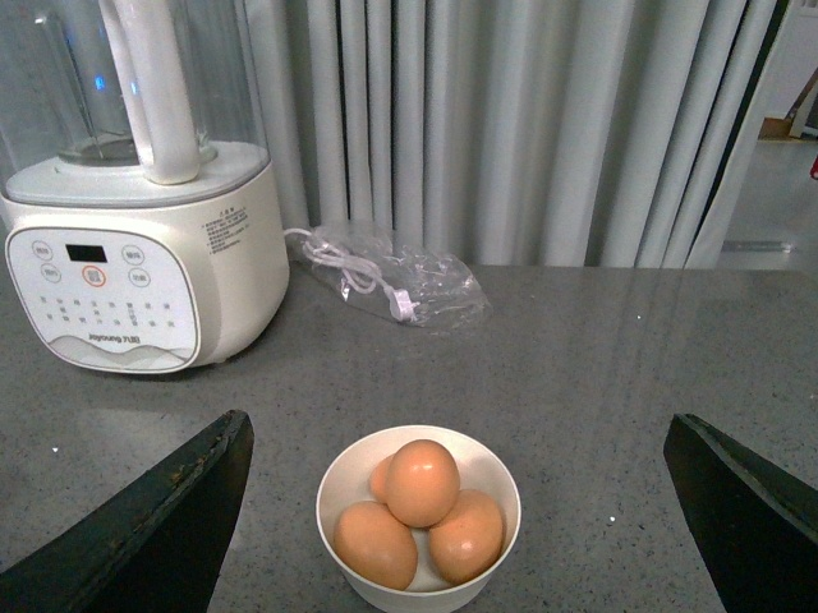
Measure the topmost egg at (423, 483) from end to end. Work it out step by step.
Actual span ≈ 4.7 cm
Edge pixels: (423, 439), (423, 526)
Span in pixels = 526 − 439 = 87 px
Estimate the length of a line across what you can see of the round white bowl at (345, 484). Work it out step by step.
Actual span ≈ 11.7 cm
Edge pixels: (359, 440), (480, 590)
Span in pixels = √((480 − 359)² + (590 − 440)²) = 193 px
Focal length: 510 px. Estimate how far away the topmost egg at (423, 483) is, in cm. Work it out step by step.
Distance from the camera = focal length × actual span ÷ span in pixels = 510 × 4.7 ÷ 87 = 27.6 cm
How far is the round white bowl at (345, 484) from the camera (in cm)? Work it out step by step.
Distance from the camera = focal length × actual span ÷ span in pixels = 510 × 11.7 ÷ 193 = 30.9 cm
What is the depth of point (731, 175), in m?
0.619
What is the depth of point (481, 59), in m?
0.572
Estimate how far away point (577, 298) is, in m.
0.604
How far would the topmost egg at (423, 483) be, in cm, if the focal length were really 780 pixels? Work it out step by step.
Distance from the camera = focal length × actual span ÷ span in pixels = 780 × 4.7 ÷ 87 = 42.1 cm
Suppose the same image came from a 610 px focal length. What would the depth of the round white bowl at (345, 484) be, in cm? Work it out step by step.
Distance from the camera = focal length × actual span ÷ span in pixels = 610 × 11.7 ÷ 193 = 37.0 cm
